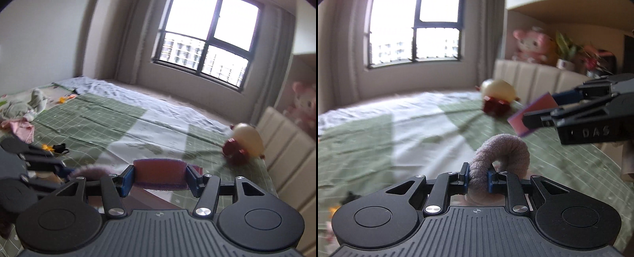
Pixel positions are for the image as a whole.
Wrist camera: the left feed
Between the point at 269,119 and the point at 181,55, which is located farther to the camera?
the point at 181,55

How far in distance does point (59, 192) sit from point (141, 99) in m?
1.197

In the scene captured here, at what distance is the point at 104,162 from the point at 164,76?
1790 mm

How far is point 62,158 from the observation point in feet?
1.423

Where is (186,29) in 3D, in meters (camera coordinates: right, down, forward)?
(0.384, -1.495, 1.708)

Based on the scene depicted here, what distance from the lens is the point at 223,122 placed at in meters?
1.556

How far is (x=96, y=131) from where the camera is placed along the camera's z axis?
0.659 metres

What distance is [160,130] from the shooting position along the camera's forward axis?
0.815 meters

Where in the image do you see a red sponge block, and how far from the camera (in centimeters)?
[160, 170], 12.0 centimeters

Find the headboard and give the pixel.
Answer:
[286,142]

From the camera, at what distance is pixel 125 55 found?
194.3 cm

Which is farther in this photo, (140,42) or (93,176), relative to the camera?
(140,42)

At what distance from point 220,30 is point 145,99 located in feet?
5.027

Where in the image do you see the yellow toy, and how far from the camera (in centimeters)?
[247, 142], 65.5 centimeters

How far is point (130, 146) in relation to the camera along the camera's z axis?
0.600 metres

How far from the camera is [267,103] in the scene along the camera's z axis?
4.881ft

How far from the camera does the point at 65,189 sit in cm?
7.0

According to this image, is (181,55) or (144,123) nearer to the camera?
(144,123)

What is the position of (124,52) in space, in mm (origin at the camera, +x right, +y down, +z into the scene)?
(-526, -1223, 1924)

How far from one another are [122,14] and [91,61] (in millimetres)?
934
